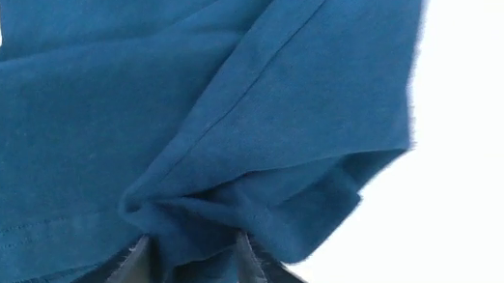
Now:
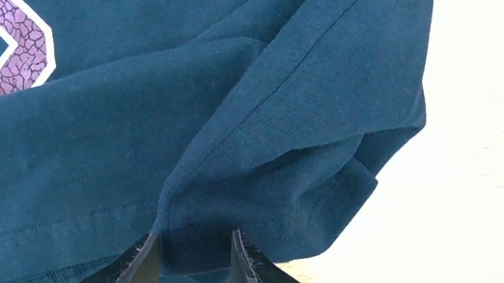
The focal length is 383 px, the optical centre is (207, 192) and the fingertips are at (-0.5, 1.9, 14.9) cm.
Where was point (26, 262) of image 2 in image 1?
out of view
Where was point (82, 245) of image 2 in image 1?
[33, 258]
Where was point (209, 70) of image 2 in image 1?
[194, 65]
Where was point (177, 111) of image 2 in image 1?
[154, 109]
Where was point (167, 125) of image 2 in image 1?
[141, 124]
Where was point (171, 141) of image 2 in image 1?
[144, 142]
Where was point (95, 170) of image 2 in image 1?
[50, 172]
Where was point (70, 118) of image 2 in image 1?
[21, 111]
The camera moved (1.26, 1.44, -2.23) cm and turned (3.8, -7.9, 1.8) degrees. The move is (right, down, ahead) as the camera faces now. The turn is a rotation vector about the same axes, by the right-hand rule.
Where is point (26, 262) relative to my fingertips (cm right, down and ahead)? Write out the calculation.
In image 1: out of view, so can't triangulate
Depth by eye ~ 18.7 cm
Right of the camera = (x - centre x) * depth / focal length = (26 - 207) * 18.7 / 383 = -8.8 cm
Down from the camera = (y - centre y) * depth / focal length = (262 - 192) * 18.7 / 383 = 3.4 cm
From the fingertips = (right, down, depth) - fingertips = (-8.8, 3.4, 18.7) - (-0.5, 1.9, 14.9) = (-8.3, 1.5, 3.8) cm
Between the fingers? no
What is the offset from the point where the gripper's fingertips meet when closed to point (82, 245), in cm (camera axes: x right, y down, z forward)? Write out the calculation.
In image 1: (33, 258)
Lens distortion: small
With the camera's turn undone = (33, 258) rotated by (-3.8, 7.9, -1.8) degrees = (94, 285)
Disparity in y = 285 - 245 = 40 px
Pixels from centre = 285 - 192 = 93 px
Depth = (focal length * move down - pixels from centre * move ahead) / disparity = (383 * 1.44 - 93 * (-2.23)) / 40 = (551.52 - (-207.39)) / 40 = 758.91 / 40 = 19.0 cm
Right of the camera = (x - centre x) * depth / focal length = (82 - 207) * 19.0 / 383 = -6.2 cm
Down from the camera = (y - centre y) * depth / focal length = (245 - 192) * 19.0 / 383 = 2.6 cm
From the fingertips = (right, down, depth) - fingertips = (-6.2, 2.6, 19.0) - (-0.5, 1.9, 14.9) = (-5.7, 0.7, 4.1) cm
Between the fingers? no
